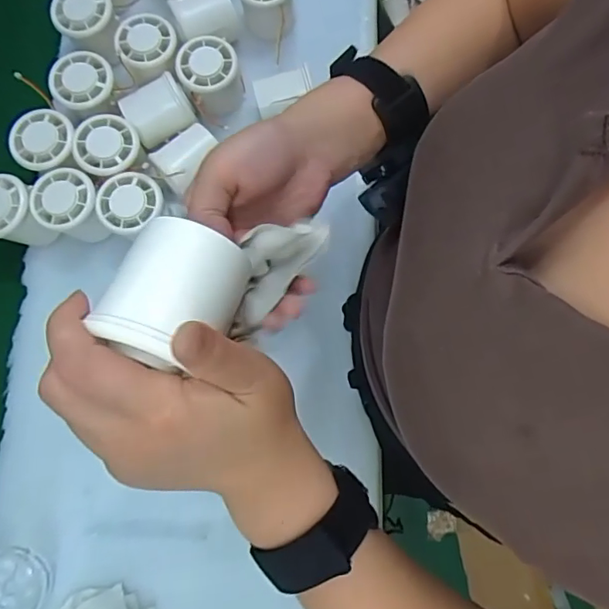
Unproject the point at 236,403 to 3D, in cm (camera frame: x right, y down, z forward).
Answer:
(-2.5, 3.8, 19.9)

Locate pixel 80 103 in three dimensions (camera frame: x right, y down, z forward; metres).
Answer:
(-0.202, -0.183, 0.453)

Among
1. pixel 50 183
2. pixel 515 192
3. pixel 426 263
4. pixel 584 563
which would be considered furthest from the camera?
pixel 50 183

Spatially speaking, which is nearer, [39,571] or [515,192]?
[515,192]

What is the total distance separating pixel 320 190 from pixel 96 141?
10.50 inches

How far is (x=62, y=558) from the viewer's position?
45.9 centimetres

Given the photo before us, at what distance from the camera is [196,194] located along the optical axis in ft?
0.783

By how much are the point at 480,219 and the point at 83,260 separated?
41.0cm

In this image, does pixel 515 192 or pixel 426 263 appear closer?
pixel 515 192

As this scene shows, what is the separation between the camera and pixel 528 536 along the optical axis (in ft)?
0.560

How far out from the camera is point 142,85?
1.520ft

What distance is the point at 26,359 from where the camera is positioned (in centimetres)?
48.2

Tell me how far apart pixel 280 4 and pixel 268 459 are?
0.429 metres

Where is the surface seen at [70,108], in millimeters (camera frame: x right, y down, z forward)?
(-211, -179, 454)

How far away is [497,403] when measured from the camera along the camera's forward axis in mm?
174

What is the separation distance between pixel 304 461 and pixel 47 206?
34.3 cm

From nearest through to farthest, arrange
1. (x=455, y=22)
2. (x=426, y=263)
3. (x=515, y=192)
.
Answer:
(x=515, y=192) → (x=426, y=263) → (x=455, y=22)

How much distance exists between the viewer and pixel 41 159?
0.449 meters

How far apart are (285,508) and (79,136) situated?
1.241 feet

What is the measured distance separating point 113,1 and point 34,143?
16.4 cm

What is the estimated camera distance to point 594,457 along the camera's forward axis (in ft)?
0.490

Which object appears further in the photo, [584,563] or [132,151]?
[132,151]

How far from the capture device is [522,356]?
168 millimetres
